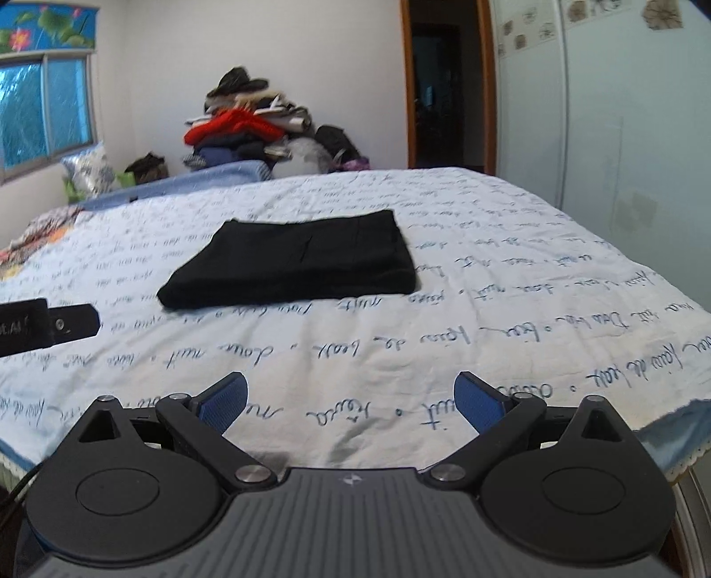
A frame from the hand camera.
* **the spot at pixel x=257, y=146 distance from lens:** 6.4 ft
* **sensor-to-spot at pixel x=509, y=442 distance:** 0.2 ft
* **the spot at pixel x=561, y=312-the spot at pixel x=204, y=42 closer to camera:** The spot at pixel x=561, y=312
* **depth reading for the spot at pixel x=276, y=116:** 6.8 ft
